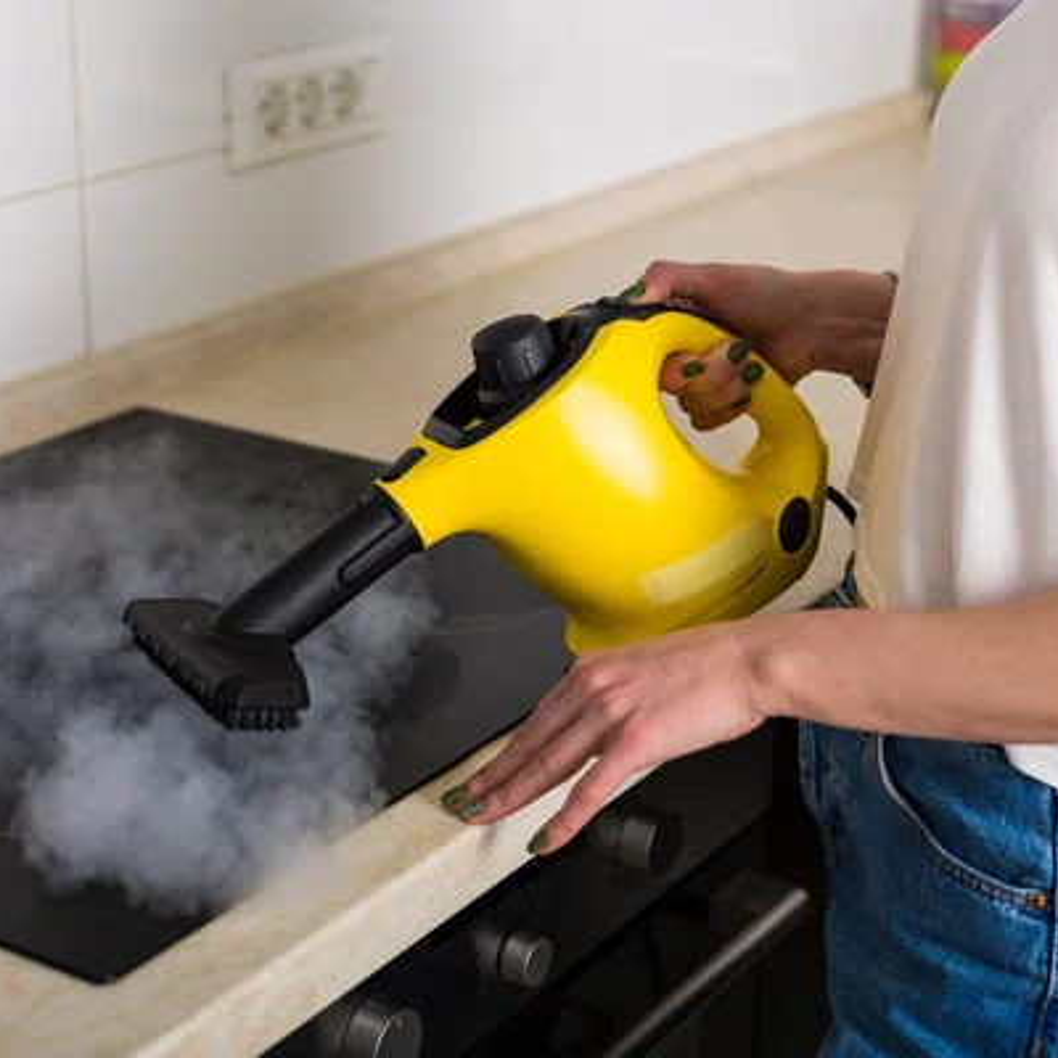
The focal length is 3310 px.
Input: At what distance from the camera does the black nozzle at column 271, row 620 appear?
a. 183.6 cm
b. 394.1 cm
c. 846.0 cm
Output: a
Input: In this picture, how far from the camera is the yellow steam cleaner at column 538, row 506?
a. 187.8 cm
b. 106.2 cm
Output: a
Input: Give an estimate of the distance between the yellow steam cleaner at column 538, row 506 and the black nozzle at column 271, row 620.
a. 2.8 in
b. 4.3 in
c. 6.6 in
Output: c
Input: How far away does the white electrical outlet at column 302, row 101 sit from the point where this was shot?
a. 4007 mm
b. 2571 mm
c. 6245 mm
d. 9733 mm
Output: b
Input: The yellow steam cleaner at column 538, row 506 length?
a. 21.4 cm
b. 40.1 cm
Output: b
